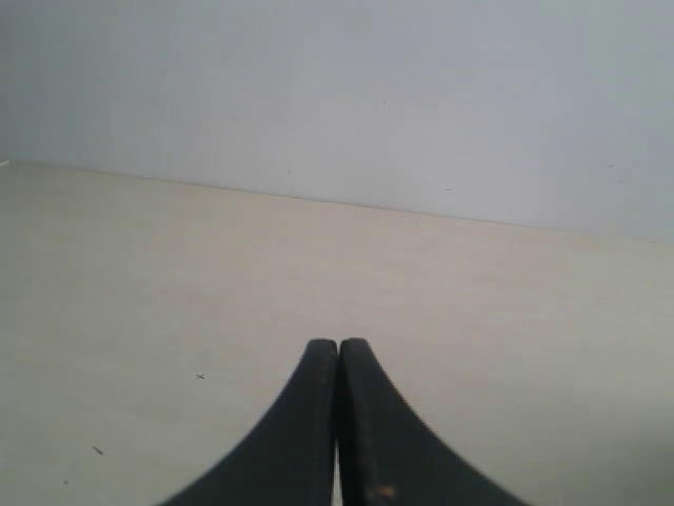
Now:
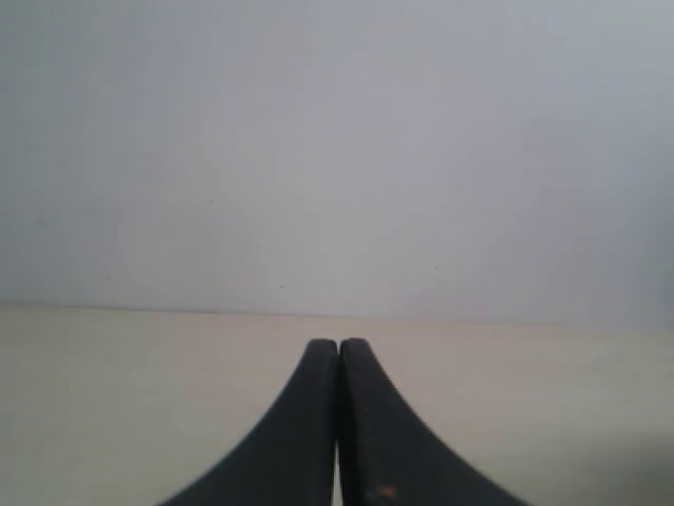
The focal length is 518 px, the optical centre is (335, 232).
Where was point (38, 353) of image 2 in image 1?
[242, 232]
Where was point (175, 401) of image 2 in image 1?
[355, 289]
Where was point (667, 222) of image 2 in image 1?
out of view
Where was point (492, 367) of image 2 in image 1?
[672, 291]
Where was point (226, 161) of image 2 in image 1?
[405, 60]
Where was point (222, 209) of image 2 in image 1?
[398, 108]
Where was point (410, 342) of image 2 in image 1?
[581, 253]
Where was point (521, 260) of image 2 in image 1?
out of view
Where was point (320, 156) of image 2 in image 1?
[506, 55]
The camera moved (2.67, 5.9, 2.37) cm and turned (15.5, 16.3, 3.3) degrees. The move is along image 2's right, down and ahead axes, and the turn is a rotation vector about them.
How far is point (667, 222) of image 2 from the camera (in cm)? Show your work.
In image 1: out of view, so can't triangulate
Depth by eye ≈ 66.6 cm
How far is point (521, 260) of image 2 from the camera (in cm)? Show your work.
In image 1: out of view, so can't triangulate
Depth by eye ≈ 68.8 cm
